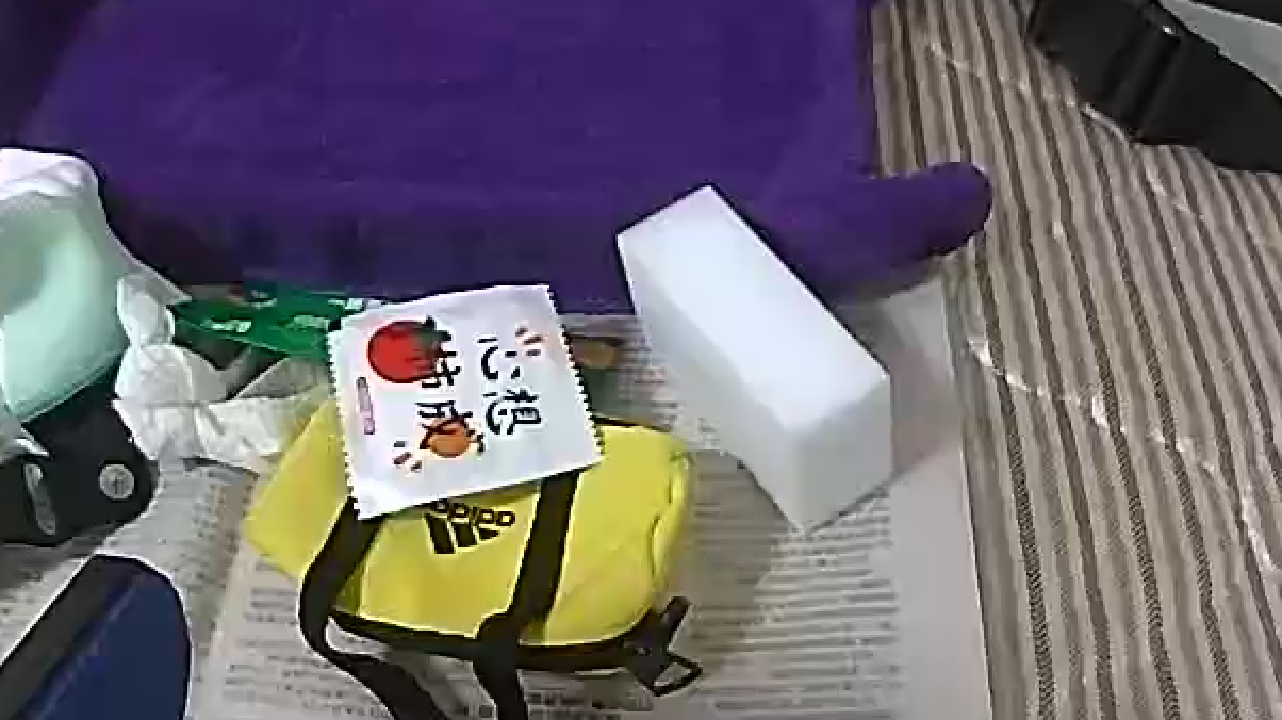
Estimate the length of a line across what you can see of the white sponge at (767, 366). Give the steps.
Actual size ≈ 9.1 cm
Edge pixels: (640, 222), (874, 488)
Size in the image = √((874 − 640)² + (488 − 222)²) = 354 px
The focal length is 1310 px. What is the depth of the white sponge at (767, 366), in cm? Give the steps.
Depth = focal length × actual size / size in the image = 1310 × 9.1 / 354 = 33.7 cm
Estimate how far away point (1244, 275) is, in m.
0.411
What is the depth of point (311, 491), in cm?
30.8
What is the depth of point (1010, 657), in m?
0.310
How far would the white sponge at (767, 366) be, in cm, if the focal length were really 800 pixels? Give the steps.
Depth = focal length × actual size / size in the image = 800 × 9.1 / 354 = 20.6 cm
